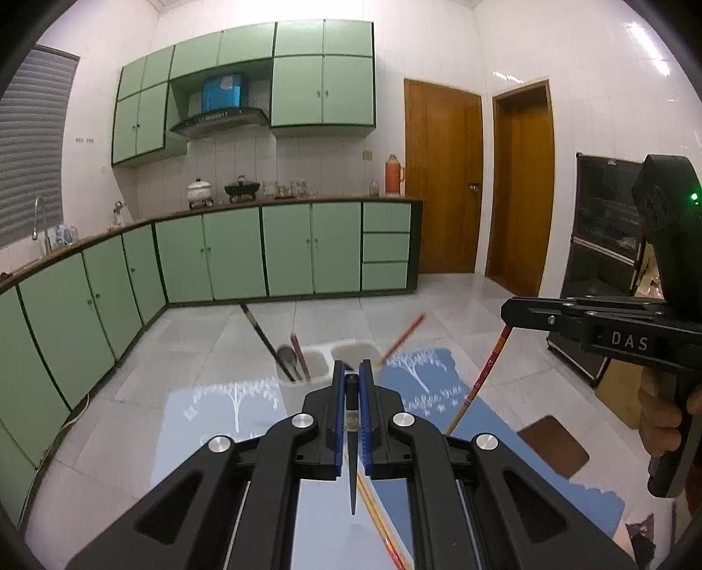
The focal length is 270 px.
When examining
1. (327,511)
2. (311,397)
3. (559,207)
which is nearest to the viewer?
(311,397)

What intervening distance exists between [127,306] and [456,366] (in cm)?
206.5

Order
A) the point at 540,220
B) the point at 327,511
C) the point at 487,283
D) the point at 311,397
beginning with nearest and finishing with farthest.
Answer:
the point at 311,397
the point at 327,511
the point at 540,220
the point at 487,283

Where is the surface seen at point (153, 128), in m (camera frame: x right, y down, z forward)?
(-1.600, -1.378, 1.409)

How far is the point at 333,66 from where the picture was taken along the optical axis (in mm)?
1459

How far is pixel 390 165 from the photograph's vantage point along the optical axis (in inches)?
74.95

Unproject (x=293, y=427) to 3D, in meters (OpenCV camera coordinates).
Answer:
(-0.018, 0.040, 0.074)

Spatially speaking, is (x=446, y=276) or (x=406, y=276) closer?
(x=406, y=276)

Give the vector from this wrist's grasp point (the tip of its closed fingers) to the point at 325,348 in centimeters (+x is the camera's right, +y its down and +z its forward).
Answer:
(-3.7, 4.0, 26.2)

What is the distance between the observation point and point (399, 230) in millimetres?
1961

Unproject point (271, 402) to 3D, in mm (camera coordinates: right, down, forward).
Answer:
(-139, 185, 436)

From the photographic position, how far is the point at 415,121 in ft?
6.883

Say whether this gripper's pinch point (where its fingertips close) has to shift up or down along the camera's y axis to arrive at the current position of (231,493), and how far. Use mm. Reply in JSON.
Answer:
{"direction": "down", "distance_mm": 20}

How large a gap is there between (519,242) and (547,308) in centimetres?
271.6

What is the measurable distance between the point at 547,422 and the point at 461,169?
2474 millimetres

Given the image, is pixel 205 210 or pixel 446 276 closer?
pixel 205 210

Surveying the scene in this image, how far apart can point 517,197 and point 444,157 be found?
85.1cm

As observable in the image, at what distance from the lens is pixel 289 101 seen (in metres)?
1.544

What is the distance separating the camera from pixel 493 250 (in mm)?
2565

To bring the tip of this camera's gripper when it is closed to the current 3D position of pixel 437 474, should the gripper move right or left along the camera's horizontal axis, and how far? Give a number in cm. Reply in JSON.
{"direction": "right", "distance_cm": 2.2}

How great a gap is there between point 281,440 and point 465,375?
137.4cm

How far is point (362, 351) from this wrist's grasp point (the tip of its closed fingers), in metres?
0.275

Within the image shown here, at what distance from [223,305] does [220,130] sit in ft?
5.073

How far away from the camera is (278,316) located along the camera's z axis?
1.846 m

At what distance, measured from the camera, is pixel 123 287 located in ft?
4.221

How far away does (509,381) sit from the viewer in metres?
1.169

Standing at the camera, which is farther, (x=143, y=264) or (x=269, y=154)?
(x=269, y=154)
